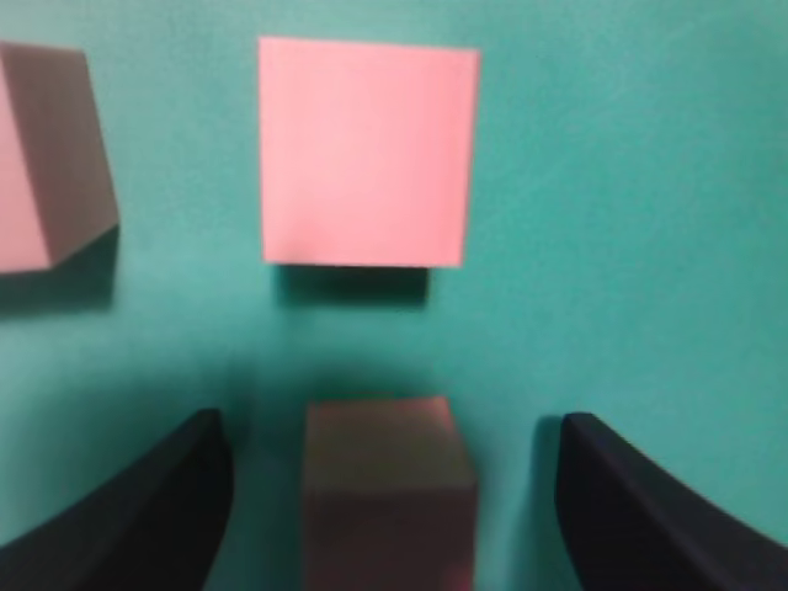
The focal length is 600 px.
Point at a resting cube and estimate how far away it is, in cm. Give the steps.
Position in the image: (367, 122)
Edge pixels: (358, 265), (369, 44)
Size in pixels = sqrt((369 - 358)**2 + (265 - 44)**2) = 221 px
True size ~ 3.1 cm
Distance from the camera = focal length * true size / size in pixels = 600 * 3.1 / 221 = 8.4 cm
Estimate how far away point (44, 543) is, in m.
0.073
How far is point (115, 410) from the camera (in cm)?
12.6
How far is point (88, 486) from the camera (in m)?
0.130
